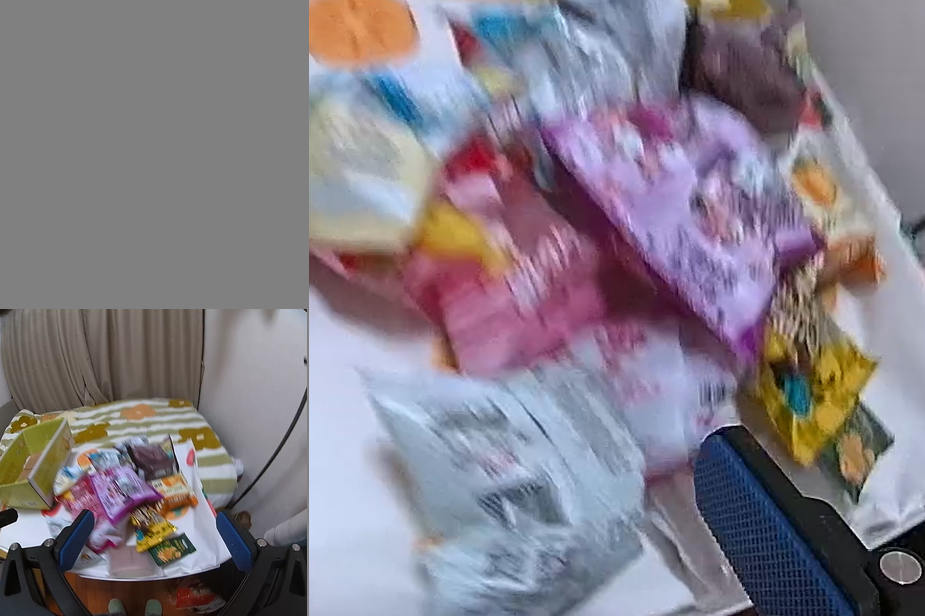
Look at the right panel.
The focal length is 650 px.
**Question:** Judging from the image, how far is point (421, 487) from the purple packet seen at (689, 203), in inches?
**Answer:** roughly 6.1 in

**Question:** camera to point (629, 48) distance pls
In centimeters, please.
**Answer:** Around 32.1 cm.

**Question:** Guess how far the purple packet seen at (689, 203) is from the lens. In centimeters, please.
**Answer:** Maybe 26.7 cm.

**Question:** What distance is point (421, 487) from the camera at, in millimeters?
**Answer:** It's about 191 mm away.

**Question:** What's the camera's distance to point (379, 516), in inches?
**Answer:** Estimated at 9.0 in.

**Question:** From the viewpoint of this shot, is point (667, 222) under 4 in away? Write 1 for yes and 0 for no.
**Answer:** 0

